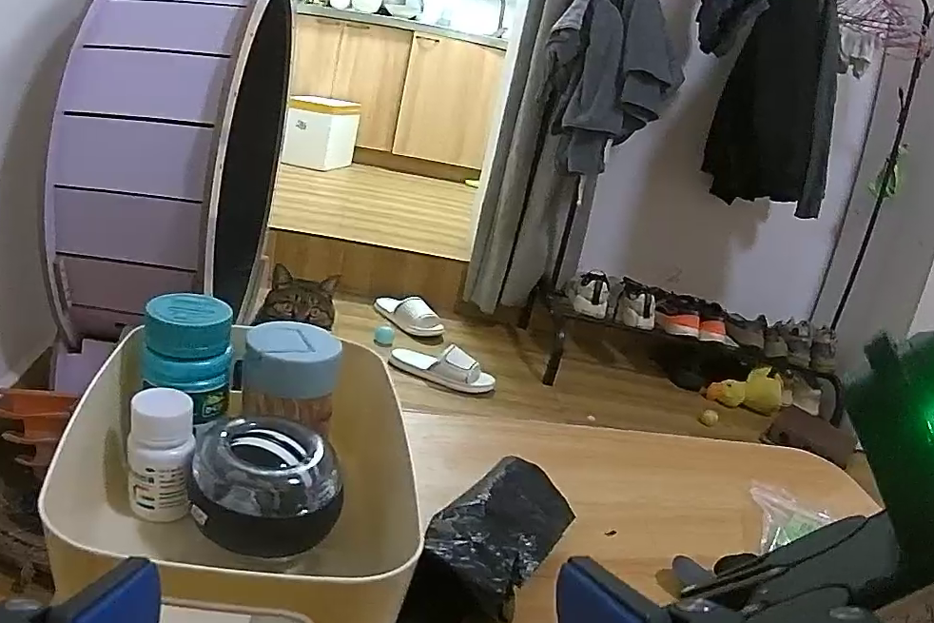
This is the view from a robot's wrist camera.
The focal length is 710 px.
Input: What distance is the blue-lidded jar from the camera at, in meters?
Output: 0.337 m
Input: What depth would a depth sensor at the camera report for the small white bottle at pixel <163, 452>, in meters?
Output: 0.315 m
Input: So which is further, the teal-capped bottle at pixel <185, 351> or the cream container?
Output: the teal-capped bottle
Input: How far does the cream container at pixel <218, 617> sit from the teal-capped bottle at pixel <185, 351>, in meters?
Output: 0.141 m
